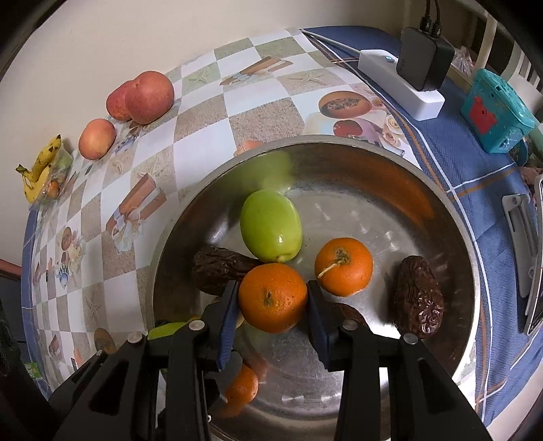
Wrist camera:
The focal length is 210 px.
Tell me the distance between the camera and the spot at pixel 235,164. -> About 14.0 centimeters
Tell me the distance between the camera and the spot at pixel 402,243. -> About 13.0 centimeters
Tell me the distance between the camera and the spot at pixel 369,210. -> About 14.1 centimeters
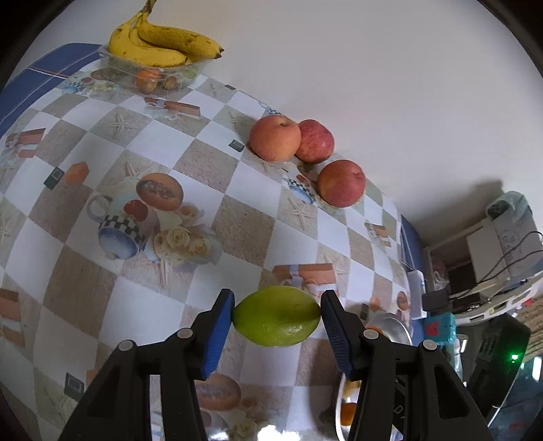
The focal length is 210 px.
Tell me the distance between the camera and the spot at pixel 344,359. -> About 7.1 centimeters
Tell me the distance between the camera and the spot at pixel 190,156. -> About 21.5 centimeters
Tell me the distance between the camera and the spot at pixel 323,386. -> About 20.5 centimeters
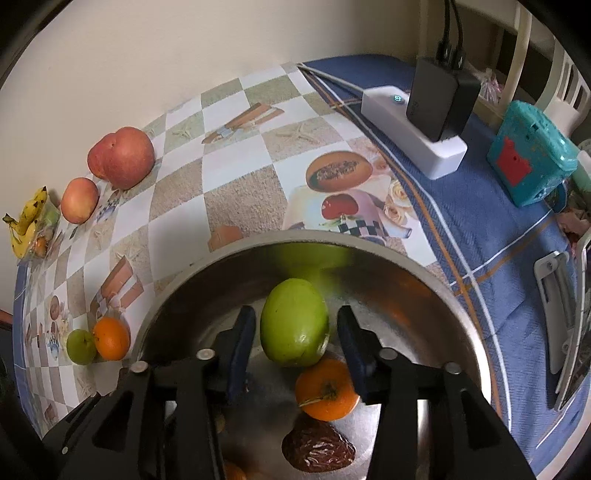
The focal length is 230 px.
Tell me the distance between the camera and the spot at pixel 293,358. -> About 10.3 centimeters
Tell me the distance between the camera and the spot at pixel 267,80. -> About 25.1 centimeters
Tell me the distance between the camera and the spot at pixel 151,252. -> About 17.7 centimeters
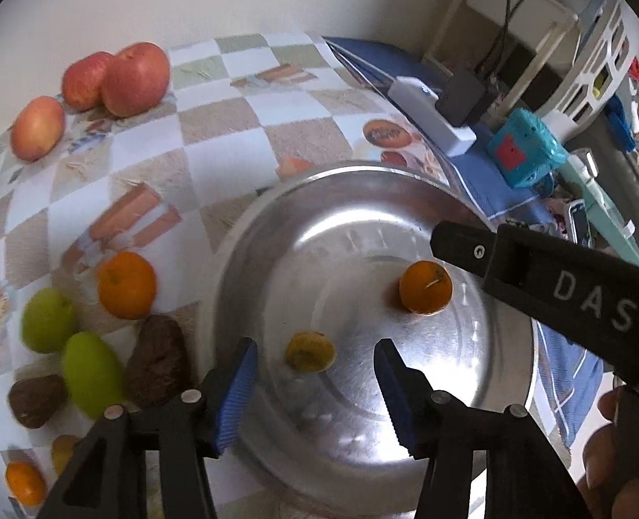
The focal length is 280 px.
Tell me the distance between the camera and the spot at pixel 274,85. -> About 25.5 centimeters
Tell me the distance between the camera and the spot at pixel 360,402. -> About 15.0 centimeters
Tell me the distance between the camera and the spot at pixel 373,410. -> About 15.0 centimeters
